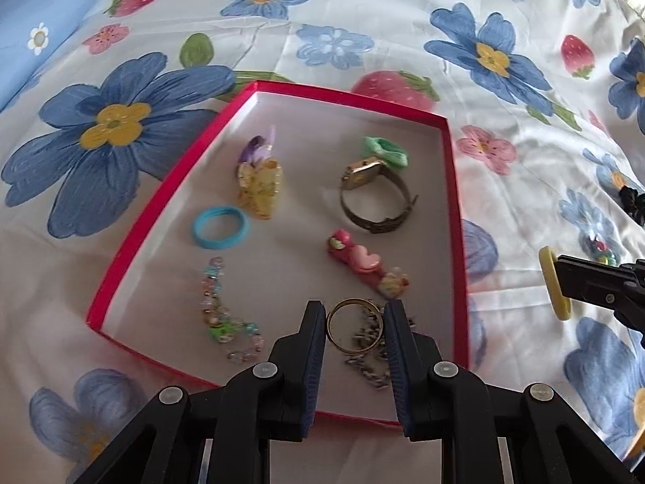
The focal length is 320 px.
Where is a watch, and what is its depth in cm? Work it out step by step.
Pixel: (359, 173)
Edge pixels: (345, 169), (401, 224)
Apparent span = sqrt((401 - 345)^2 + (224 - 169)^2) = 78 px
Physical span: about 6.0 cm
Depth = focal length * physical span / apparent span = 320 * 6.0 / 78 = 24.6 cm
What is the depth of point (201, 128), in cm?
26.0
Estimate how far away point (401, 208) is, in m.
0.25
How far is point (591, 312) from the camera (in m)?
0.21
